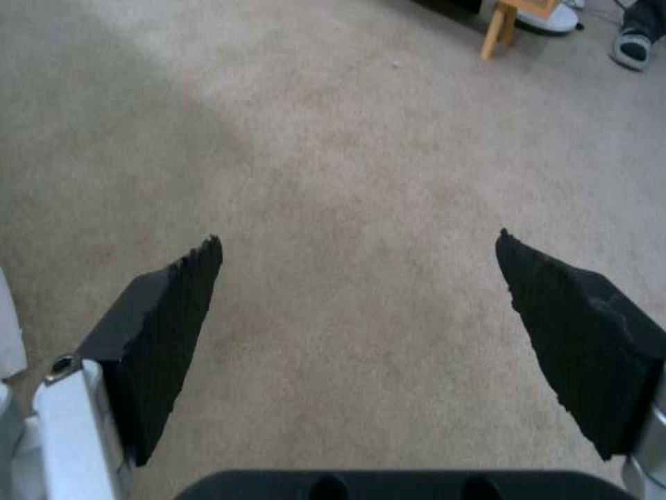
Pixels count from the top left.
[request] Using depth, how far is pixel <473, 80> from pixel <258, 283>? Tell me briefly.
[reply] 33.8 inches
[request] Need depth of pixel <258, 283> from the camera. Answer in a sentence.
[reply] The camera is 21.8 inches from pixel <258, 283>.
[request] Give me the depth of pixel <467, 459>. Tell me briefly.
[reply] Somewhere near 17.3 inches.
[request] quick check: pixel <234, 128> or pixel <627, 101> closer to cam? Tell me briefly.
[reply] Pixel <234, 128>, by the look of it.
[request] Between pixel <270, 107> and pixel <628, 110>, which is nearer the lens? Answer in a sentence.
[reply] It looks like pixel <270, 107> is nearer.
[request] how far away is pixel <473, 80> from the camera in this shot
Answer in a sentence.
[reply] Its depth is about 41.0 inches.
